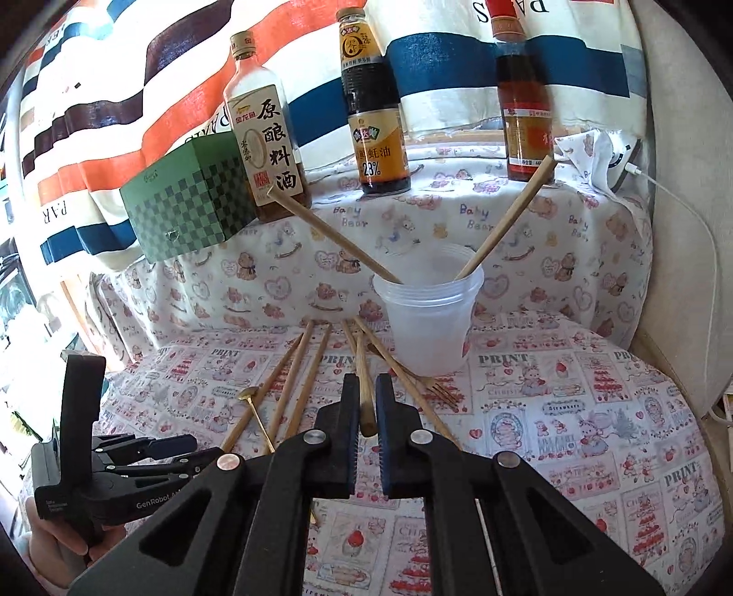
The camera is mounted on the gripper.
farther from camera: the spot at pixel (402, 293) than the spot at pixel (544, 165)? Yes or no? -> Yes.
Length of the straight line joining the spot at pixel (587, 312) and the gold fork seen at (440, 390)? Tell me briefly. -> Around 21.9 cm.
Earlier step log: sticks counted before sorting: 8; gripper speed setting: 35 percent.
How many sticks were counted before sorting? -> The log says 8 sticks were counted before sorting.
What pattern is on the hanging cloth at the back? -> It has wide stripes in orange-red, blue, dark and white, with some lettering.
What's the range from the camera to the green checked box seen at (188, 206)? Tell me briefly. -> Depth: 27.1 cm.
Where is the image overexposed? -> The left edge is washed out by bright light.
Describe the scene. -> A dark gripper reaches over a cloth-covered surface where wooden sticks and some utensils lie near a translucent plastic tub holding two more sticks. Behind them, three bottles and a green box stand on a cloth-covered ledge in front of a striped cloth. A hand holding another black gripper device is visible at the lower left.
